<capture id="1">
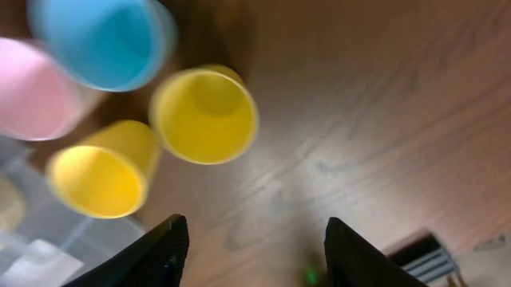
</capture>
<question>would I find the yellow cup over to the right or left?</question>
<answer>Left.</answer>
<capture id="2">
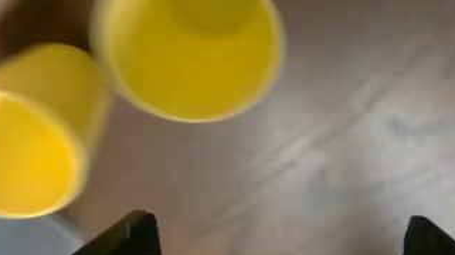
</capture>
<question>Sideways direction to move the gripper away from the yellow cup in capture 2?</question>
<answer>Right.</answer>
